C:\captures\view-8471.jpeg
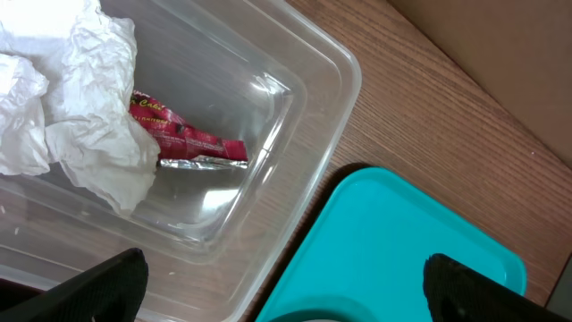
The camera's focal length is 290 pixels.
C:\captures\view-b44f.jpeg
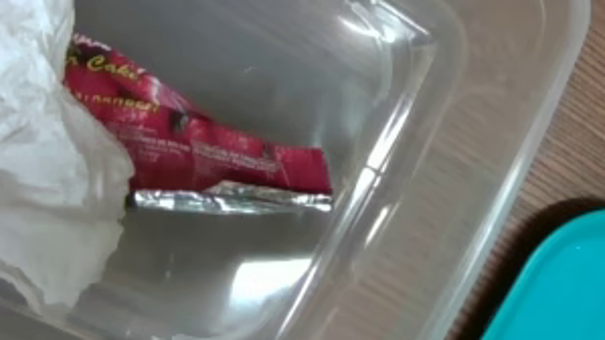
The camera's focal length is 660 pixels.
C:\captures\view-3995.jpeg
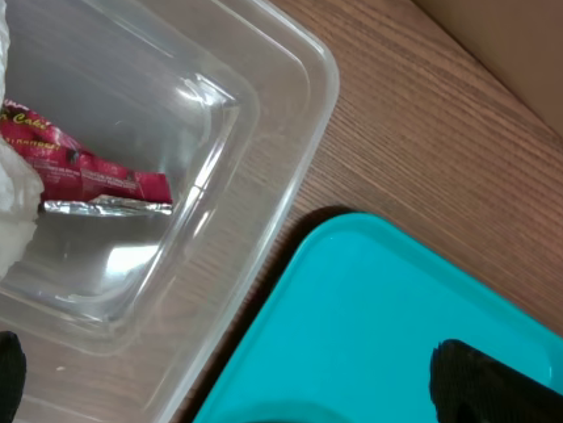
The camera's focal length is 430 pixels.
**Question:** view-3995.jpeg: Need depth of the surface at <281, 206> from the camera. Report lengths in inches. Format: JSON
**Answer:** {"result_in": 6.9}

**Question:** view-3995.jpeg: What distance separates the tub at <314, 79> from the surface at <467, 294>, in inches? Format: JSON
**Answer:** {"result_in": 10.0}

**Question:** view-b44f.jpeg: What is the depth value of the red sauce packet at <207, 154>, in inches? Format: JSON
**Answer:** {"result_in": 9.0}

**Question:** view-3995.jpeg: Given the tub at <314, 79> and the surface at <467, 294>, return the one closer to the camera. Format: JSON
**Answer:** {"result": "tub at <314, 79>"}

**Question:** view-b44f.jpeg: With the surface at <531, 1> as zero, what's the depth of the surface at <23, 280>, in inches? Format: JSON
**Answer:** {"result_in": 2.3}

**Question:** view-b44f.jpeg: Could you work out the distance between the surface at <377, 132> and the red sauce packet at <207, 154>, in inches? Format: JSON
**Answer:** {"result_in": 2.9}

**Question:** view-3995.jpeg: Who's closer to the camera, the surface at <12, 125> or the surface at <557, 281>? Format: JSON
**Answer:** {"result": "surface at <12, 125>"}

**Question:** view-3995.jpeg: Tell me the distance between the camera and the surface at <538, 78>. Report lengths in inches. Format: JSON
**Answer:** {"result_in": 12.6}

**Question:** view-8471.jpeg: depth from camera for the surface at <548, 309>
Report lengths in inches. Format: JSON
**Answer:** {"result_in": 15.9}

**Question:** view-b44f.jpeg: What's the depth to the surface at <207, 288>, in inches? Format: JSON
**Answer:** {"result_in": 10.5}

